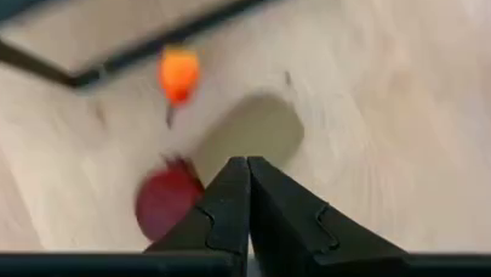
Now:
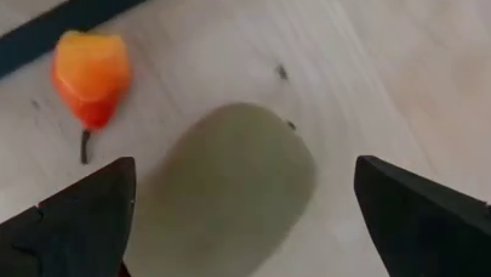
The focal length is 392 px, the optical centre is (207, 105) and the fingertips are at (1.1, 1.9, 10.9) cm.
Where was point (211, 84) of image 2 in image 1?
[245, 81]
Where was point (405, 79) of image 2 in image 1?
[362, 88]
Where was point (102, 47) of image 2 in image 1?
[185, 56]
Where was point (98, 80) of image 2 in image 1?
[182, 75]
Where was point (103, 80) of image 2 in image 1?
[185, 75]
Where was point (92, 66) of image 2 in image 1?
[179, 66]
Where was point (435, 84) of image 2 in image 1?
[380, 92]
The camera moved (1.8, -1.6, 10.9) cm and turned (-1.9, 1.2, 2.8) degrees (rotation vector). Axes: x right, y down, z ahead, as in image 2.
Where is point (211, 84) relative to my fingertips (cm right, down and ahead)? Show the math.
Match in image 1: (245, 81)
Lens distortion: small
With the camera's turn undone = (245, 81) rotated by (1.9, -1.2, -2.8) degrees = (235, 66)
Parallax in x = 235 - 211 = 24 px
Pixels from centre = 235 - 207 = 28 px
Depth = (focal length × move right - pixels from centre × move ahead) / parallax = (392 × 1.8 - 28 × 10.9) / 24 = (705.6 - 305.2) / 24 = 400.4 / 24 = 16.7 cm
Right of the camera = (x - centre x) × depth / focal length = (211 - 207) × 16.7 / 392 = 0.2 cm
Down from the camera = (y - centre y) × depth / focal length = (84 - 105) × 16.7 / 392 = -0.9 cm
Offset = (right, down, depth) - fingertips = (0.2, -0.9, 16.7) - (1.1, 1.9, 10.9) = (-0.9, -2.8, 5.8) cm
Between the fingers? no
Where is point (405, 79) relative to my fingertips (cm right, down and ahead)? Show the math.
Match in image 1: (362, 88)
Lens distortion: small
With the camera's turn undone = (362, 88) rotated by (1.9, -1.2, -2.8) degrees = (352, 68)
Parallax in x = 352 - 405 = -53 px
Pixels from centre = 352 - 207 = 145 px
Depth = (focal length × move right - pixels from centre × move ahead) / parallax = (392 × 1.8 - 145 × 10.9) / (-53) = (705.6 - 1580.5) / (-53) = -874.9 / (-53) = 16.5 cm
Right of the camera = (x - centre x) × depth / focal length = (405 - 207) × 16.5 / 392 = 8.3 cm
Down from the camera = (y - centre y) × depth / focal length = (79 - 105) × 16.5 / 392 = -1.1 cm
Offset = (right, down, depth) - fingertips = (8.3, -1.1, 16.5) - (1.1, 1.9, 10.9) = (7.2, -3.0, 5.6) cm
Between the fingers? no
